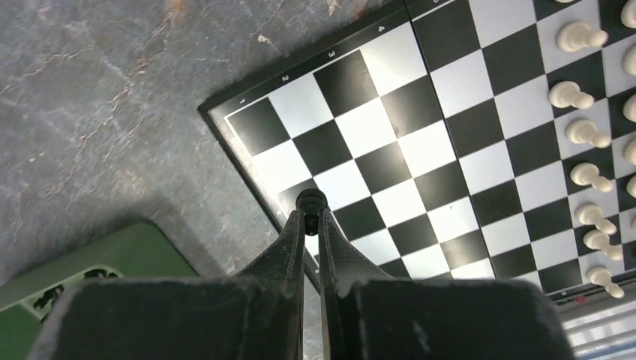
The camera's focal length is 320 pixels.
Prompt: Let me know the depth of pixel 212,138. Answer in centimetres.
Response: Close to 23.5 centimeters.

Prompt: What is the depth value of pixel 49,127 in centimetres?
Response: Roughly 23.3 centimeters from the viewpoint.

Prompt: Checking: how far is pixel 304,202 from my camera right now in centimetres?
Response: It's about 15.9 centimeters away.

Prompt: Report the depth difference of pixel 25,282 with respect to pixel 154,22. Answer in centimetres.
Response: Pixel 25,282 sits 5.8 centimeters further back.

